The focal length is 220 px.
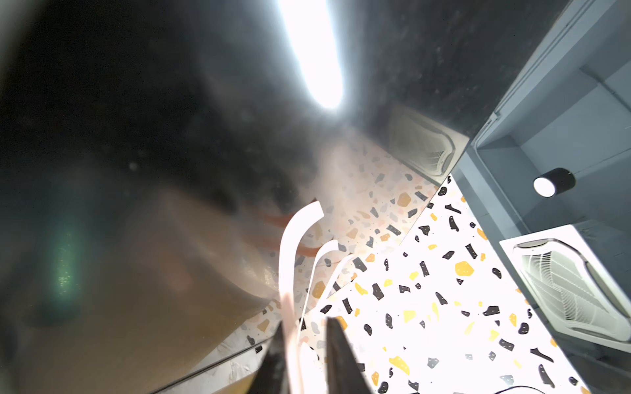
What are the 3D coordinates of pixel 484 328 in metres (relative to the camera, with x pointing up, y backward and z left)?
(-0.388, -0.743, -0.582)

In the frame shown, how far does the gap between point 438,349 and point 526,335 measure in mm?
268

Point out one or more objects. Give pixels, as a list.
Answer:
- sticky note (290, 259)

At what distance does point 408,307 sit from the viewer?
81.2 cm

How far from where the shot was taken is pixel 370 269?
0.87m

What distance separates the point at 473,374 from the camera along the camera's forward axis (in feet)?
2.36

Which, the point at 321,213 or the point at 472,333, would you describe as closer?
the point at 321,213

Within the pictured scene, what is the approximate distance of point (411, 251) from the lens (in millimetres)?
852

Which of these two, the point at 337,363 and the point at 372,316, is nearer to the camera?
the point at 337,363

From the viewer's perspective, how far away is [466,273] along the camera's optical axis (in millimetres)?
791

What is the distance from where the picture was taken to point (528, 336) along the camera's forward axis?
0.71 metres

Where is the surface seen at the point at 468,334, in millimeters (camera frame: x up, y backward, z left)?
(-411, -750, -534)

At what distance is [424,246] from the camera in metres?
0.84

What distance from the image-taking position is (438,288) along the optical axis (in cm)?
80.4

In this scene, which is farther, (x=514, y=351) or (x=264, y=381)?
(x=514, y=351)

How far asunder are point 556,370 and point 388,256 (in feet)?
1.84

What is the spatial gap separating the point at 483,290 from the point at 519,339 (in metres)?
0.16

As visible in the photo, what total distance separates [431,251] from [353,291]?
0.33m
